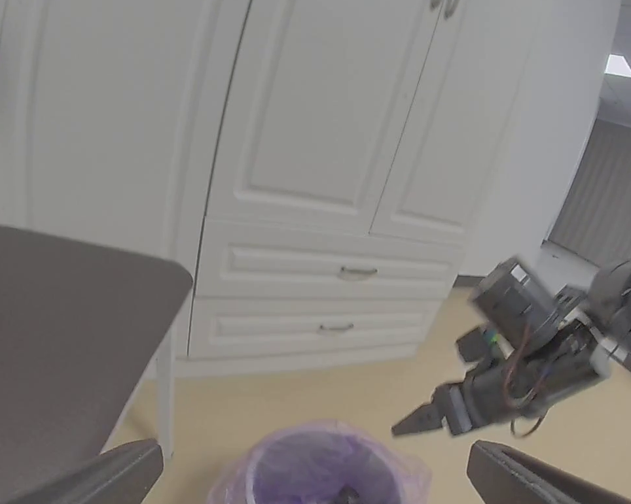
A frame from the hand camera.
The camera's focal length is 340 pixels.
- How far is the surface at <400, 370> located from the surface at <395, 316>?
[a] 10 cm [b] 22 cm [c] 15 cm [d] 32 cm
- b
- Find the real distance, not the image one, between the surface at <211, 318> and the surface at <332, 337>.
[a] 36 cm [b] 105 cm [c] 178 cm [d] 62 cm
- a
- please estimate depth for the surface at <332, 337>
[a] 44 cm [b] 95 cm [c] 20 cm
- b
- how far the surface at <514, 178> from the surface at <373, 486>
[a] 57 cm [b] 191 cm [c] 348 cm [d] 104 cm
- b
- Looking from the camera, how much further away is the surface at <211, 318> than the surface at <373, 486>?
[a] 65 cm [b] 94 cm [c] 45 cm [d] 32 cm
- d
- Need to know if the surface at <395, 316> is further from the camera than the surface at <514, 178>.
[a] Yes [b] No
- b
